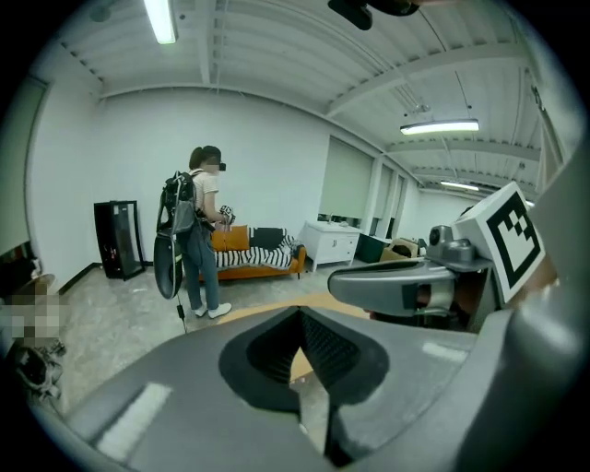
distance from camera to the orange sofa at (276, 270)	177.3 cm.
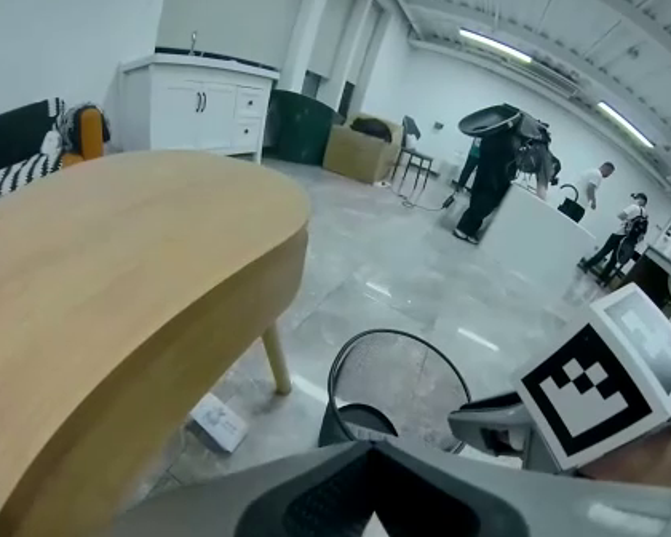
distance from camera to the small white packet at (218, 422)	40.7 cm.
